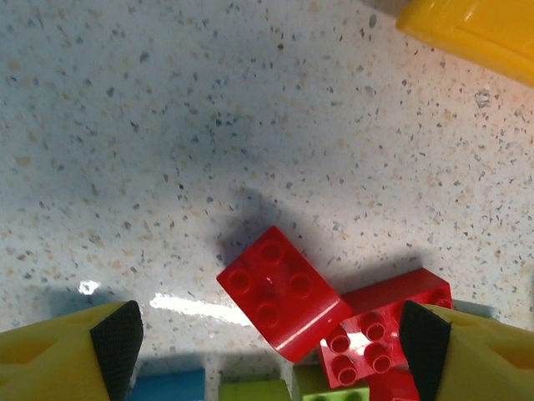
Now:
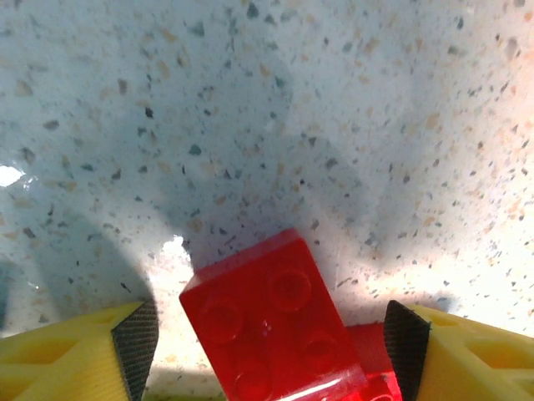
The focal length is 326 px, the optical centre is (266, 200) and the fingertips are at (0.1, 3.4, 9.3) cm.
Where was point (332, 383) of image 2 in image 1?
[323, 314]
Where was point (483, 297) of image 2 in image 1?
[451, 249]
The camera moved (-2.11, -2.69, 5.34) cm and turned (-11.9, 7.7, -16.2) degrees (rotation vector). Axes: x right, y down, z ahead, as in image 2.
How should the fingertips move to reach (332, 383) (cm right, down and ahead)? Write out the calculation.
Match in image 1: (323, 314)
Lens distortion: small
With the camera's turn undone = (323, 314) rotated by (11.9, -7.7, 16.2) degrees = (255, 247)
Disparity in y = 247 - 383 = -136 px
Pixels from centre = 247 - 200 = 47 px
Depth = (focal length · move down - pixels from centre · move ahead) / disparity = (326 · (-2.69) - 47 · 5.34) / (-136) = (-876.94 - 250.98) / (-136) = -1127.92 / (-136) = 8.3 cm
Right of the camera = (x - centre x) · depth / focal length = (332 - 266) · 8.3 / 326 = 1.7 cm
Down from the camera = (y - centre y) · depth / focal length = (383 - 200) · 8.3 / 326 = 4.7 cm
From the fingertips = (right, down, depth) - fingertips = (1.7, 4.7, 8.3) - (0.1, 3.4, 9.3) = (1.6, 1.3, -1.0) cm
Would closing now pinch that exact spot? yes
